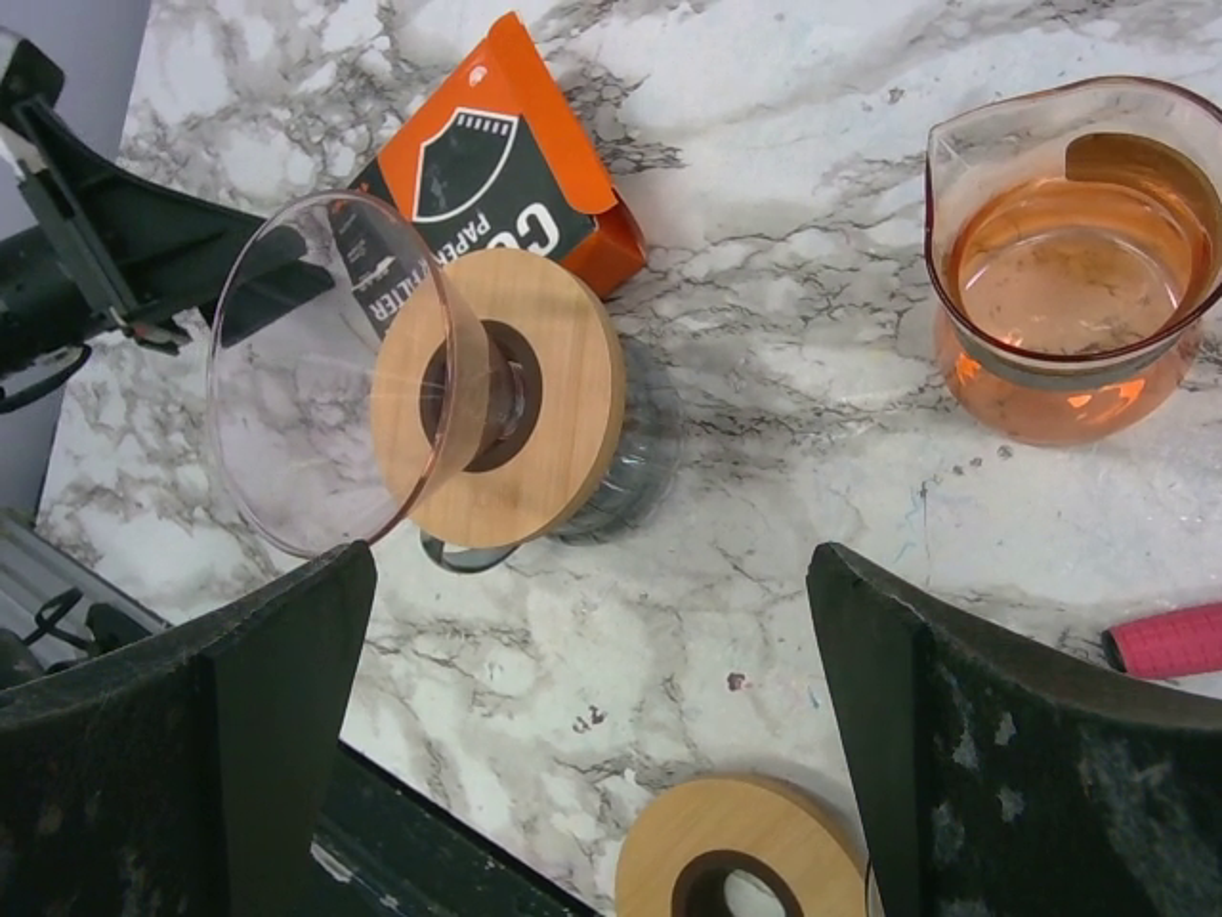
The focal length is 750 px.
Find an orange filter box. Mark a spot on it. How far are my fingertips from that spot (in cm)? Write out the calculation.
Where the fingertips would meet: pixel (587, 562), depth ~ 14.9 cm
Orange filter box: pixel (493, 167), depth ~ 37.0 cm
Forward = object depth - fingertip depth = 37.0 - 14.9 = 22.1 cm
Right of the fingertips ~ -5.5 cm
Down from the fingertips ~ -16.6 cm
Straight-line distance = sqrt(forward**2 + right**2 + down**2) = sqrt(22.1**2 + (-5.5)**2 + (-16.6)**2) = 28.2 cm
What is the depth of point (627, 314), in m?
0.39
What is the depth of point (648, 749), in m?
0.37
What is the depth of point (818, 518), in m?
0.34
